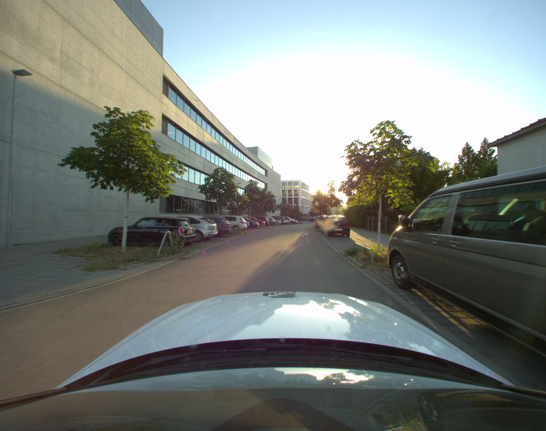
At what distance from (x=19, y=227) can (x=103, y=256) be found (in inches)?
217

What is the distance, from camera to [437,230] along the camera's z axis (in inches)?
122

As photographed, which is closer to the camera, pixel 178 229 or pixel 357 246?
pixel 357 246

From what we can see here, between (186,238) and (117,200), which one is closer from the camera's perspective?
(186,238)

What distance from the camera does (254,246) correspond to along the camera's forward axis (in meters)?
9.95

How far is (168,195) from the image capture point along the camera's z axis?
862cm

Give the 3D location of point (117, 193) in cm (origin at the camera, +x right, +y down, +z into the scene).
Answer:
(-1058, -135, 1357)

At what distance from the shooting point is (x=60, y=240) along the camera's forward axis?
10024 mm

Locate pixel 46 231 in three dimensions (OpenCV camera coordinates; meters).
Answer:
(-10.95, 0.81, 9.72)

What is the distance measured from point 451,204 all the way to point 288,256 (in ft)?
17.2

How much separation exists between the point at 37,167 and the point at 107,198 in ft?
12.0

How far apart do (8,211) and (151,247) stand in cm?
610

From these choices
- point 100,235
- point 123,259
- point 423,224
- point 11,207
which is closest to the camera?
point 423,224

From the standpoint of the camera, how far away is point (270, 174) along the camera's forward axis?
56428 mm

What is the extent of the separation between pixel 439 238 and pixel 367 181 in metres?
4.68

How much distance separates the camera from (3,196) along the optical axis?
27.1 feet

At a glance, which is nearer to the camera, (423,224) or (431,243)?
(431,243)

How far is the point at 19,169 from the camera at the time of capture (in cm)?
874

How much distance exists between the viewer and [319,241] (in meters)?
11.6

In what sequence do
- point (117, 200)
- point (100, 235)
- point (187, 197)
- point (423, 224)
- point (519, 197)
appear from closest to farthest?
point (519, 197) < point (423, 224) < point (100, 235) < point (117, 200) < point (187, 197)

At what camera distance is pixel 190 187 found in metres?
22.5

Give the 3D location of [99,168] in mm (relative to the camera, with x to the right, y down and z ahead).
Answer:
(-5975, -1526, 6877)

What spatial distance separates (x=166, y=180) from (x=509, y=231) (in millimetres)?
9939
